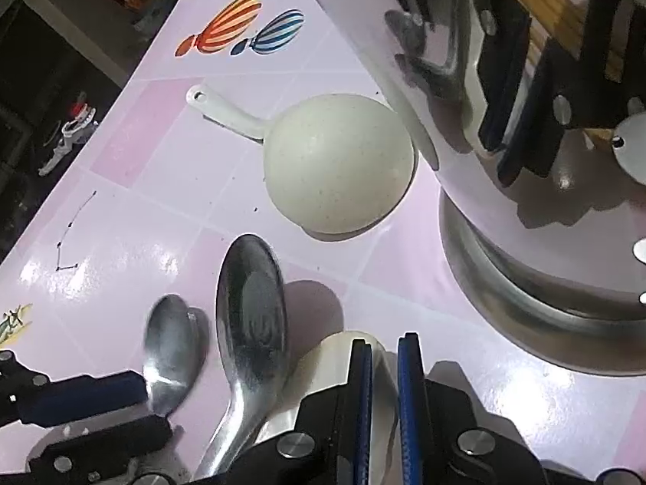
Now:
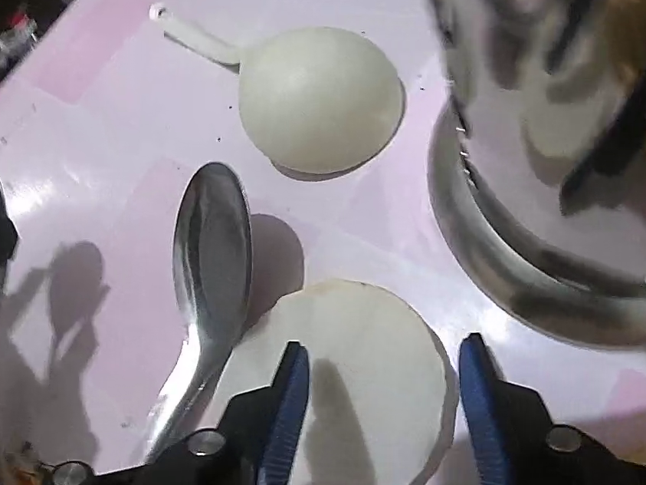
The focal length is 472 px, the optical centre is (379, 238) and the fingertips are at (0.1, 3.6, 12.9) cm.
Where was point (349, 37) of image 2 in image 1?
[358, 101]
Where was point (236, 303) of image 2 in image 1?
[275, 358]
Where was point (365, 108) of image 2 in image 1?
[379, 166]
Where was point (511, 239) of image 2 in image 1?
[511, 275]
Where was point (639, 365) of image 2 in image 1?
out of view
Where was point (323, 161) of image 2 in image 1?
[345, 221]
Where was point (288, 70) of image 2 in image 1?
[306, 138]
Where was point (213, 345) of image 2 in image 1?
[256, 396]
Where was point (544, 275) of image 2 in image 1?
[551, 309]
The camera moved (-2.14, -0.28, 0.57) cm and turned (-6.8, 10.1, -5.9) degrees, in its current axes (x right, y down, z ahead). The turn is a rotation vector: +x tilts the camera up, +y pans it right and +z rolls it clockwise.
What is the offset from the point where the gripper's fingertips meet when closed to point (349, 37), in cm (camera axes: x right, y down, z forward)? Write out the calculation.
In image 1: (358, 101)
Lens distortion: large, but it has little effect on this depth
With the camera's turn undone = (358, 101) rotated by (6.8, -10.1, 5.9) degrees = (289, 28)
Disparity in x = 289 - 349 = -60 px
Pixels from centre = 289 - 379 = -90 px
Depth = (focal length * move right - pixels from centre * move ahead) / disparity = (472 * (-2.14) - (-90) * 0.57) / (-60) = (-1010.08 - (-51.3)) / (-60) = -958.78 / (-60) = 16.0 cm
Right of the camera ≈ -1.1 cm
Down from the camera ≈ -7.3 cm
From the fingertips = (right, down, depth) - fingertips = (-1.1, -7.3, 16.0) - (0.1, 3.6, 12.9) = (-1.2, -10.9, 3.1) cm
Between the fingers? no
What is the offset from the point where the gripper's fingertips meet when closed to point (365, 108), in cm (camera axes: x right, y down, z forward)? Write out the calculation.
In image 1: (379, 166)
Lens distortion: small
With the camera's turn undone = (379, 166) rotated by (6.8, -10.1, 5.9) degrees = (305, 102)
Disparity in x = 305 - 365 = -60 px
Pixels from centre = 305 - 379 = -74 px
Depth = (focal length * move right - pixels from centre * move ahead) / disparity = (472 * (-2.14) - (-74) * 0.57) / (-60) = (-1010.08 - (-42.18)) / (-60) = -967.9 / (-60) = 16.1 cm
Right of the camera ≈ -0.5 cm
Down from the camera ≈ -4.6 cm
From the fingertips = (right, down, depth) - fingertips = (-0.5, -4.6, 16.1) - (0.1, 3.6, 12.9) = (-0.6, -8.2, 3.2) cm
Between the fingers? no
